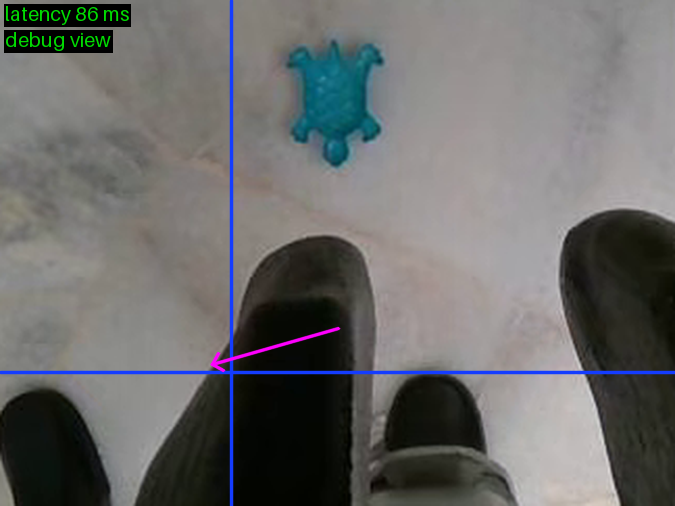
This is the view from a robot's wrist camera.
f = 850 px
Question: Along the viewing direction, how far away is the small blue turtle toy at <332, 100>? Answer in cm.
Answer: 61.5

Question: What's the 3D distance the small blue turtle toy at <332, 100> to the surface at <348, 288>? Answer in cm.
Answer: 54.1

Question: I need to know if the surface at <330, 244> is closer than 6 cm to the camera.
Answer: no

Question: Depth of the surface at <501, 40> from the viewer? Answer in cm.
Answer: 61.7

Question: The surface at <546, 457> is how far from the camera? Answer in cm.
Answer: 60.9

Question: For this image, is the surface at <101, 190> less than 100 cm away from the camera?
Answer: yes

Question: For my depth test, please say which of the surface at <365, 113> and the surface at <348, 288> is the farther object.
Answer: surface at <365, 113>

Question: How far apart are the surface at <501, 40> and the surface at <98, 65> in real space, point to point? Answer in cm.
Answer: 30.7

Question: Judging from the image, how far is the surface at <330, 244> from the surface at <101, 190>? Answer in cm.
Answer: 57.8

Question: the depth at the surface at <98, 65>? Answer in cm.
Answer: 65.0

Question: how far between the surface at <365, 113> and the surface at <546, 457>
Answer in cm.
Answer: 28.5

